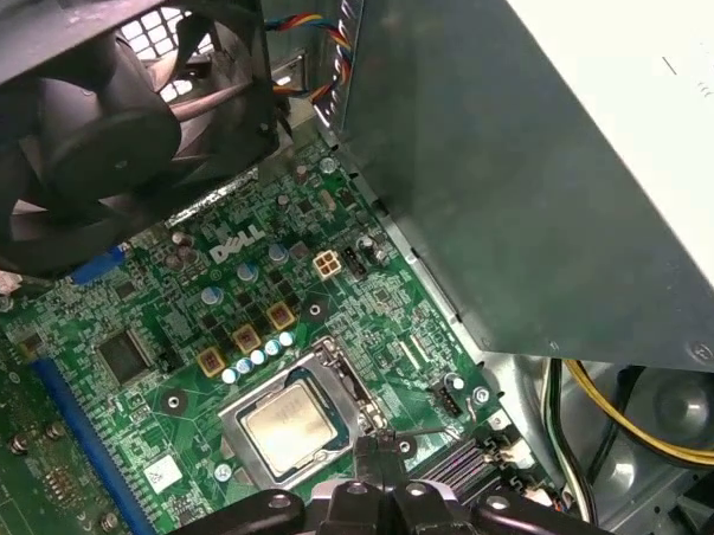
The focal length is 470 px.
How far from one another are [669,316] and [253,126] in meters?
0.131

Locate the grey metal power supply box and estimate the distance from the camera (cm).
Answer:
[539,182], 11.7 cm

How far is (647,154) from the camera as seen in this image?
3.56 inches

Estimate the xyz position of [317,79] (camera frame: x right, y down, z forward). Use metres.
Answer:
(-0.017, -0.080, 0.199)

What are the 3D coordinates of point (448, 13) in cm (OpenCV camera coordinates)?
(2.1, -6.0, 11.0)

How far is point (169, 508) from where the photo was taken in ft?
0.657

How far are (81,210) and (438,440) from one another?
0.175 metres

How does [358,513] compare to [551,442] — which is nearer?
[358,513]

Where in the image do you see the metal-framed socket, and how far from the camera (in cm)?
[326,365], 21.4 cm

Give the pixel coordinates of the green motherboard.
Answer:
[172,324]

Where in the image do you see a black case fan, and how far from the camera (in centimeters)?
(77,135), 10.7 centimeters

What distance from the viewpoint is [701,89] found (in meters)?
0.093

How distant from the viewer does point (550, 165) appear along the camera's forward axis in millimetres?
110

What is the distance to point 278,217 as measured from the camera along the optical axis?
0.225m

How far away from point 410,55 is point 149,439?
0.614ft

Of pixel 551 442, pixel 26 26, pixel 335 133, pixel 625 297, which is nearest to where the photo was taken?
pixel 26 26

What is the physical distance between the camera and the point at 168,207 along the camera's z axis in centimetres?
17.2

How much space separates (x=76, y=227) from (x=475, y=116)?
129 mm

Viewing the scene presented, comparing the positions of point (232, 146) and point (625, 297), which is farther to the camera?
point (232, 146)

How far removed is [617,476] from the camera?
234mm

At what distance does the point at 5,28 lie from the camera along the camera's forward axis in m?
0.079
